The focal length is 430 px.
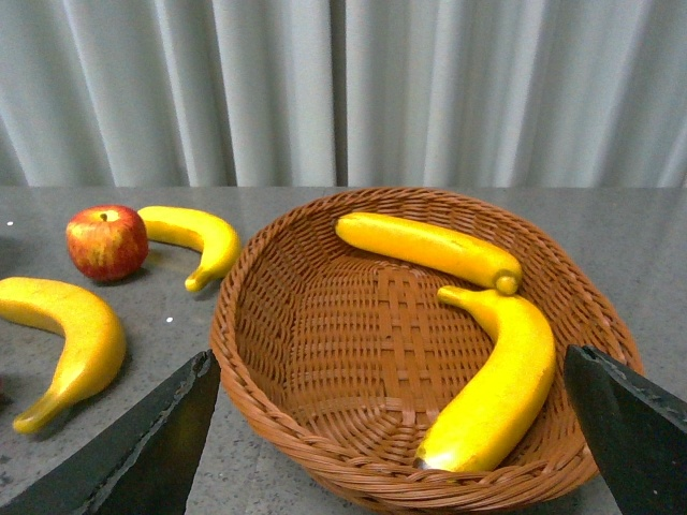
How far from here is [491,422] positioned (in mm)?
220

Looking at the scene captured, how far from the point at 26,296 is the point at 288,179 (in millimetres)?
419

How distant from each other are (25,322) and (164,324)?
116 millimetres

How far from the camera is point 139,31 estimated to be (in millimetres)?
589

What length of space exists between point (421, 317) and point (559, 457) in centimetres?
17.6

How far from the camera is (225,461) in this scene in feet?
0.819

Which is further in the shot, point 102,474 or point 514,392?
point 514,392

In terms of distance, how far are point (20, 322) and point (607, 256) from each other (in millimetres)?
569

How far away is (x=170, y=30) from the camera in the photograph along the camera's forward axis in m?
0.560

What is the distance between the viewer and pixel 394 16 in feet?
1.843

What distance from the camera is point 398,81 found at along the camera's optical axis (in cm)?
60.5

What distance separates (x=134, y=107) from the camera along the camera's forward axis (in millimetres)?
626

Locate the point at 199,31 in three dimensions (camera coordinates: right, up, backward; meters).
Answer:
(-0.200, 0.319, -0.584)

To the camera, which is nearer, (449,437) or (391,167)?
(449,437)

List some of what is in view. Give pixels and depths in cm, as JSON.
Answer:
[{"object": "long banana", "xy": [70, 337], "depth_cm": 30.4}, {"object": "loose back apple", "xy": [106, 241], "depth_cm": 39.8}, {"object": "shorter banana", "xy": [195, 238], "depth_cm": 45.4}]

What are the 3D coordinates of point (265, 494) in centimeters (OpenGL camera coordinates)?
(-4.3, -12.8, -23.5)

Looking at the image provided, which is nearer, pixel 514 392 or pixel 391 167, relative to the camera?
pixel 514 392

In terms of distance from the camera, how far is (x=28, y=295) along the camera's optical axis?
1.133 feet
